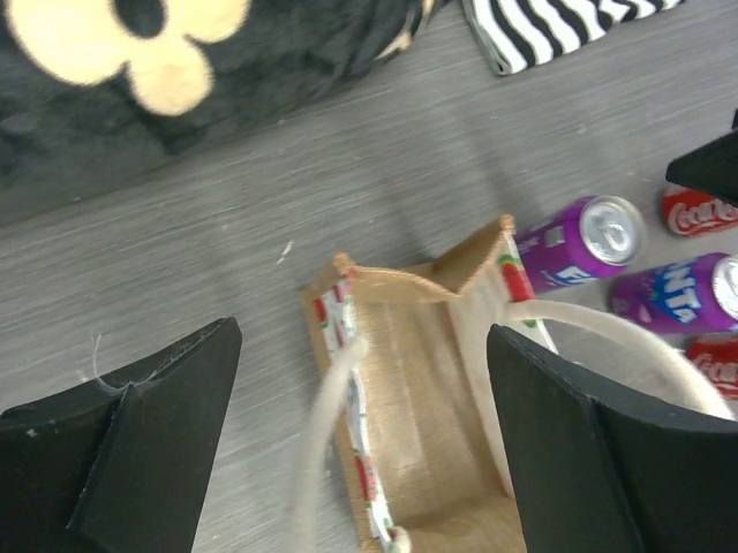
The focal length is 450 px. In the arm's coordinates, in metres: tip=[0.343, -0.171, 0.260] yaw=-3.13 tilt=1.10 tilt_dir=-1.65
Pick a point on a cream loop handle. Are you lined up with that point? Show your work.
Cream loop handle: at (703, 396)
Where the gripper would land, going straight down: (312, 356)
Error right in the image: about 0.121 m
Error up in the image: about -0.021 m
Image right, in the arm's axes = (cos(yaw), sin(yaw)) = (cos(-3.13), sin(-3.13)) = (-1.000, -0.012)
Image up, in the arm's axes = (-sin(yaw), cos(yaw)) = (0.012, -1.000)
Move = error right * image right + error up * image up = 0.121 * (-1.000, -0.012) + (-0.021) * (0.012, -1.000) = (-0.121, 0.020) m
New position = tip + move = (0.343, -0.171) + (-0.121, 0.020) = (0.222, -0.151) m
Length of the move = sqrt((-0.121)^2 + 0.020^2) = 0.123 m
Lined up (within 0.02 m)? 0.123 >= 0.02, so no
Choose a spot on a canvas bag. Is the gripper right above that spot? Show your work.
Canvas bag: at (400, 333)
Where the gripper would land, going straight down: (312, 356)
Error right in the image: about 0.076 m
Error up in the image: about 0.022 m
Image right, in the arm's axes = (cos(yaw), sin(yaw)) = (cos(-3.13), sin(-3.13)) = (-1.000, -0.012)
Image up, in the arm's axes = (-sin(yaw), cos(yaw)) = (0.012, -1.000)
Move = error right * image right + error up * image up = 0.076 * (-1.000, -0.012) + 0.022 * (0.012, -1.000) = (-0.076, -0.023) m
New position = tip + move = (0.343, -0.171) + (-0.076, -0.023) = (0.267, -0.194) m
Length of the move = sqrt((-0.076)^2 + (-0.023)^2) = 0.079 m
Lined up (within 0.02 m)? 0.079 >= 0.02, so no
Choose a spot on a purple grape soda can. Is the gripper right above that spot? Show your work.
Purple grape soda can: at (590, 241)
Where the gripper would land, going straight down: (312, 356)
Error right in the image: about 0.192 m
Error up in the image: about 0.082 m
Image right, in the arm's axes = (cos(yaw), sin(yaw)) = (cos(-3.13), sin(-3.13)) = (-1.000, -0.012)
Image up, in the arm's axes = (-sin(yaw), cos(yaw)) = (0.012, -1.000)
Move = error right * image right + error up * image up = 0.192 * (-1.000, -0.012) + 0.082 * (0.012, -1.000) = (-0.191, -0.084) m
New position = tip + move = (0.343, -0.171) + (-0.191, -0.084) = (0.152, -0.255) m
Length of the move = sqrt((-0.191)^2 + (-0.084)^2) = 0.209 m
Lined up (within 0.02 m)? 0.209 >= 0.02, so no
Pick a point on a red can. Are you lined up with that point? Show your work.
Red can: at (693, 213)
Where the gripper would land, going straight down: (312, 356)
Error right in the image: about 0.368 m
Error up in the image: about 0.144 m
Image right, in the arm's axes = (cos(yaw), sin(yaw)) = (cos(-3.13), sin(-3.13)) = (-1.000, -0.012)
Image up, in the arm's axes = (-sin(yaw), cos(yaw)) = (0.012, -1.000)
Move = error right * image right + error up * image up = 0.368 * (-1.000, -0.012) + 0.144 * (0.012, -1.000) = (-0.366, -0.148) m
New position = tip + move = (0.343, -0.171) + (-0.366, -0.148) = (-0.023, -0.319) m
Length of the move = sqrt((-0.366)^2 + (-0.148)^2) = 0.395 m
Lined up (within 0.02 m)? 0.395 >= 0.02, so no
